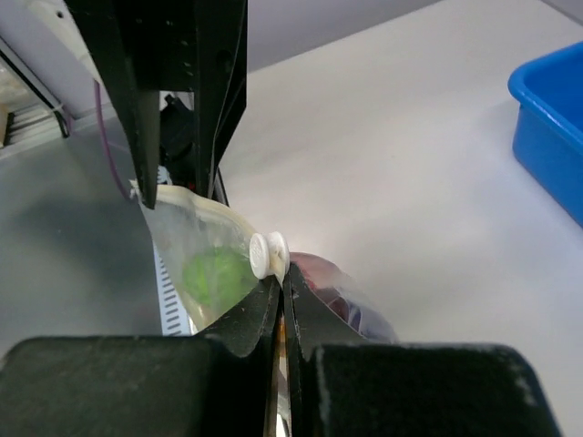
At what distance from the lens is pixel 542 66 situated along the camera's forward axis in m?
0.436

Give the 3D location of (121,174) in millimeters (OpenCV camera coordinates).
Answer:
(-323, -90, 674)

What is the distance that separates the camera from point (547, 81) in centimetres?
44.9

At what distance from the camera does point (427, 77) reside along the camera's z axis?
64.1 cm

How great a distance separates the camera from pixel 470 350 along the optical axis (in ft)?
0.111

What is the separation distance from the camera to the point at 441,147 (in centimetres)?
55.4

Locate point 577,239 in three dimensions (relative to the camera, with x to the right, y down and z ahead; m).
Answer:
(0.356, 0.023, 0.438)

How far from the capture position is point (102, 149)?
724mm

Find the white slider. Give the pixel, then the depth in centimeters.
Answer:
(269, 255), 12.7 centimeters

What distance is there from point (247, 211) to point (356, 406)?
1.780ft

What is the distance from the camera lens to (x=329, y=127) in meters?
0.626

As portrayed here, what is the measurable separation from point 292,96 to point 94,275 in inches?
18.55

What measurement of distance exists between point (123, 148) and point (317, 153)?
39.8 cm

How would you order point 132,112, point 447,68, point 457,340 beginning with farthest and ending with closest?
1. point 447,68
2. point 457,340
3. point 132,112

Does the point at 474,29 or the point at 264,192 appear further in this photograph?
the point at 474,29

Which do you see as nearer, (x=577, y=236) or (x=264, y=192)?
(x=577, y=236)

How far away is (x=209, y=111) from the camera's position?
179 mm

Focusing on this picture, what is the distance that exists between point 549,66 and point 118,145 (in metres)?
0.731
